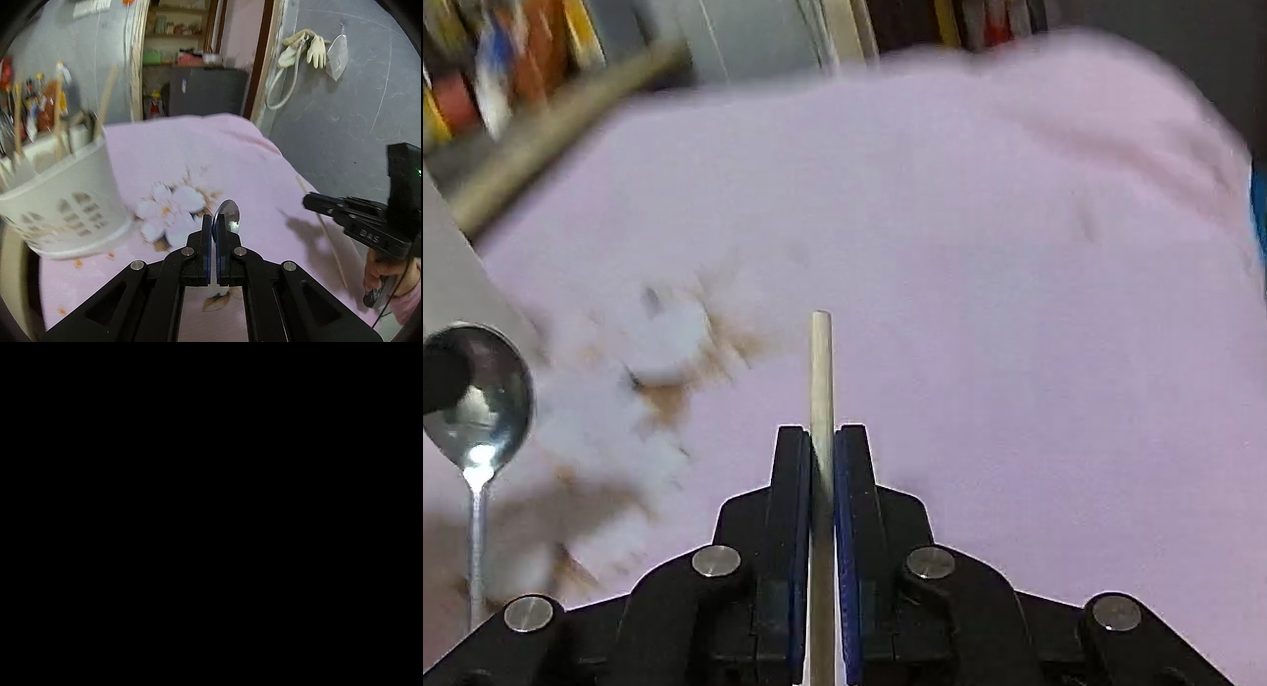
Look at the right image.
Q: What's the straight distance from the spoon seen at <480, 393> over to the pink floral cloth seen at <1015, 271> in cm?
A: 19.9 centimetres
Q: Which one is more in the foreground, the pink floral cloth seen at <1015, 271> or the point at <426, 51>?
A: the pink floral cloth seen at <1015, 271>
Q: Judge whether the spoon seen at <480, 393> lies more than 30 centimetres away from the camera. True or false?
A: false
